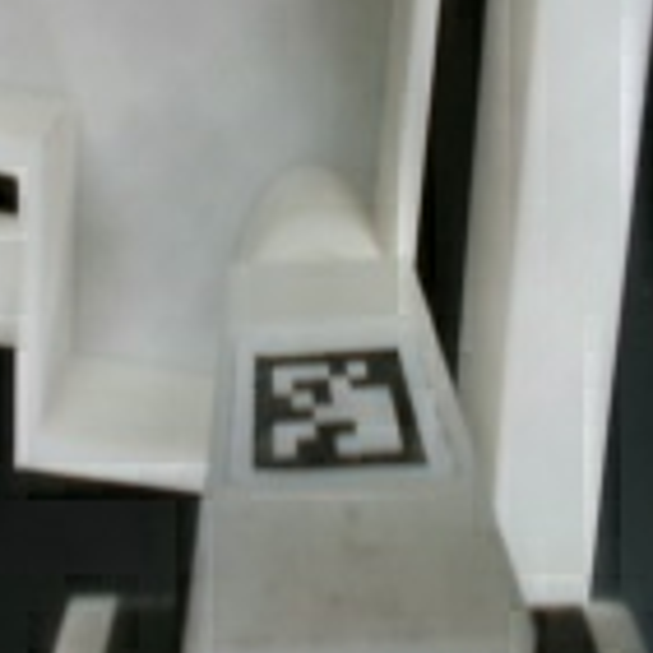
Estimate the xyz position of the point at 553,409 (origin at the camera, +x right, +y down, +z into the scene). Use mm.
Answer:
(44, 9, 147)

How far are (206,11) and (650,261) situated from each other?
0.339 ft

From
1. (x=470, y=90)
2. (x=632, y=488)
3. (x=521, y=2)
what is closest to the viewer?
(x=521, y=2)

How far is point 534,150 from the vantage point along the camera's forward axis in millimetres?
136

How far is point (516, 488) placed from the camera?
0.489 ft

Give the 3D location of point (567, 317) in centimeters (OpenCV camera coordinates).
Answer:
(4.6, -0.1, 14.3)

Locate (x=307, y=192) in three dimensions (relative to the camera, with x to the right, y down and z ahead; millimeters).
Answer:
(-4, -16, 155)

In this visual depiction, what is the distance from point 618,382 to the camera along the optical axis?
17.2 centimetres

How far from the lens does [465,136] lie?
0.16m

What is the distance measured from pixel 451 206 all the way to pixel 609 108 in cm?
3.5

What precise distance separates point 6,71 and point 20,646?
0.247ft

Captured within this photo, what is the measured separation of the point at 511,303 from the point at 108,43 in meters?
0.09

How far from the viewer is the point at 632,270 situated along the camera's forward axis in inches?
6.61

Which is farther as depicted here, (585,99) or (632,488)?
(632,488)

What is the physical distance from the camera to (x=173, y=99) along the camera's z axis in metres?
0.15

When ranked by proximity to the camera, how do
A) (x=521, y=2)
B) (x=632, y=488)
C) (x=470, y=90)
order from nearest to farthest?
(x=521, y=2) < (x=470, y=90) < (x=632, y=488)

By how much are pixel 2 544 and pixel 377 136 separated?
10.0 cm

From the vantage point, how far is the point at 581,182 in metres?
0.14

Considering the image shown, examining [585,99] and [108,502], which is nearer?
[585,99]

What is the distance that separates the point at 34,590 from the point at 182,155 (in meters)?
0.07

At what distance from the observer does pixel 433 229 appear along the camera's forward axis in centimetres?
16.1

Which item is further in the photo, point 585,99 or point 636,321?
point 636,321

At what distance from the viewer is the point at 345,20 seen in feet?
0.50
